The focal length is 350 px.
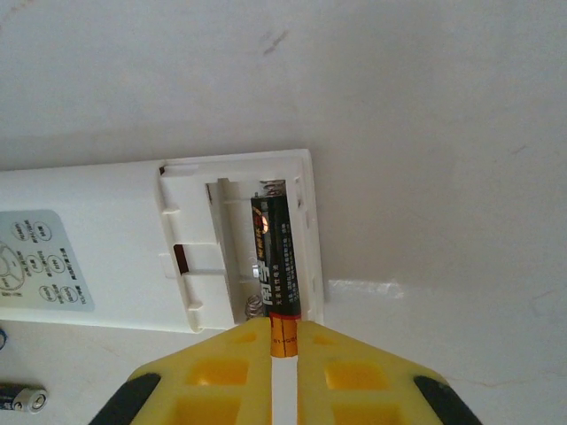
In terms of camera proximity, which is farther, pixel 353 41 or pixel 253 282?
pixel 253 282

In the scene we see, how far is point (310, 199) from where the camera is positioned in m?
0.092

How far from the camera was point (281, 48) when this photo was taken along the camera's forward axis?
84mm

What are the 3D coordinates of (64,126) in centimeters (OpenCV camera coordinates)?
(-6.6, -2.6, 10.5)

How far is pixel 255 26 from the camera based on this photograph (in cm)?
8.3

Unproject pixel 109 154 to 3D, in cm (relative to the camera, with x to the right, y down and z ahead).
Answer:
(-5.3, -1.8, 10.6)

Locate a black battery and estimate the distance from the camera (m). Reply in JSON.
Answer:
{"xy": [275, 261], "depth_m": 0.089}

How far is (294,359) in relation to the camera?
0.395 feet

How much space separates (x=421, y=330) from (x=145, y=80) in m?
0.108

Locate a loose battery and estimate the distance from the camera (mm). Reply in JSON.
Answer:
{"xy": [21, 398], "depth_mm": 160}

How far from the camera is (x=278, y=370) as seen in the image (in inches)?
4.90

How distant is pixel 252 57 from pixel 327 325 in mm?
82

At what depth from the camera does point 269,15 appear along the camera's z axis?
0.267 feet

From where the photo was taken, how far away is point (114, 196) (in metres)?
0.091

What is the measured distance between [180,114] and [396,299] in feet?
0.269

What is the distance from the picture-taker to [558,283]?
0.091 meters

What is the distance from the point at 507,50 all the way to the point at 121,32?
0.304 ft

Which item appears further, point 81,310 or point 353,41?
point 81,310

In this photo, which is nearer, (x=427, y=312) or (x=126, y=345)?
(x=427, y=312)
